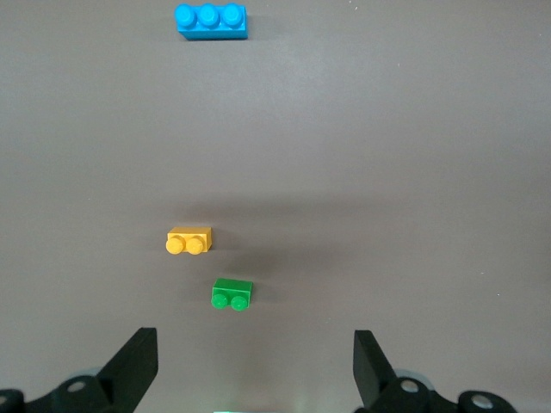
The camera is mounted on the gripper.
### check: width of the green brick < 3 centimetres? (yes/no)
No

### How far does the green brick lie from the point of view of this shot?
Somewhere near 54.4 centimetres.

